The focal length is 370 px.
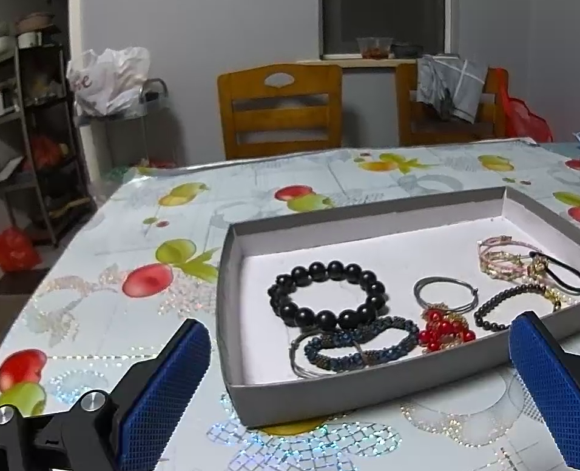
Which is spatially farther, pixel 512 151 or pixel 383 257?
pixel 512 151

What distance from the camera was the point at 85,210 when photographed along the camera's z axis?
2.37 m

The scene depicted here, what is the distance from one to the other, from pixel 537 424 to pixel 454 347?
7.0 centimetres

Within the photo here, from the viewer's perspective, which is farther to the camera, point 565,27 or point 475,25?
point 475,25

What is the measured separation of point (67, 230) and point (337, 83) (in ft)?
6.70

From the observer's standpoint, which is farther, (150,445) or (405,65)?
(405,65)

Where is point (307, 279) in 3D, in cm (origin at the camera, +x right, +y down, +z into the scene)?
(1.4, 3.6, 30.1)

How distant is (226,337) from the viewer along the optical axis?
0.22 metres

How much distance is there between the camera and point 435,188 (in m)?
0.46

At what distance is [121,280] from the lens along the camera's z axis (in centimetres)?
33.4

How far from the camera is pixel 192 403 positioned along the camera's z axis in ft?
0.67

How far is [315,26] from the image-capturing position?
3.853ft

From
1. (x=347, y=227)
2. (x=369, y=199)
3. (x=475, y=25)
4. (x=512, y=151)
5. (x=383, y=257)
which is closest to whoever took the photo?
(x=383, y=257)

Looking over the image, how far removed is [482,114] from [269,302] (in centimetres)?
118.6

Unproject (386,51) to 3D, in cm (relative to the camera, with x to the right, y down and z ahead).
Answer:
(33.2, -67.8, 122.0)

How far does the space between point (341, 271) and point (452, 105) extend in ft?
3.52

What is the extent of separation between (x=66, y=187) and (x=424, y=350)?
2.68m

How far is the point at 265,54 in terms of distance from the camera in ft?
3.97

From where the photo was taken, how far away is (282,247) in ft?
1.14

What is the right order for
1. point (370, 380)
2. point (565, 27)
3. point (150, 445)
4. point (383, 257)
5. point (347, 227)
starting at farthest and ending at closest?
point (565, 27) → point (347, 227) → point (383, 257) → point (370, 380) → point (150, 445)

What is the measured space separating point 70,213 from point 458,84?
8.007 feet

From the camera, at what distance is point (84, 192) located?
2.42 m

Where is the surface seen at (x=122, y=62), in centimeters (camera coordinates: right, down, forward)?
(-54.4, -51.7, 99.1)
